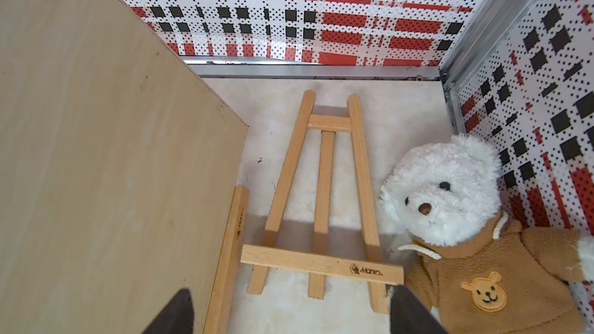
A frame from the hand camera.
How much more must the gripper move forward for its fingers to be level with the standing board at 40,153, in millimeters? 104
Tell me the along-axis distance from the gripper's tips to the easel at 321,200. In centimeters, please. 27.6
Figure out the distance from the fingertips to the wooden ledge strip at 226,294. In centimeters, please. 28.1
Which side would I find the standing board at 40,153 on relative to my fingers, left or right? left
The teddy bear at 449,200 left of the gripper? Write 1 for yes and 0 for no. 0
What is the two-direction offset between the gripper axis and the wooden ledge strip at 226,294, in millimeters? 70 left / 213 down
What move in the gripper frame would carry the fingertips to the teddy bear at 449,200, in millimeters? 178 right / 116 down / 207 forward
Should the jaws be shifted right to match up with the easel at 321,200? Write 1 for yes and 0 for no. 1
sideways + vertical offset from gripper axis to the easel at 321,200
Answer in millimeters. 48 right / 169 down
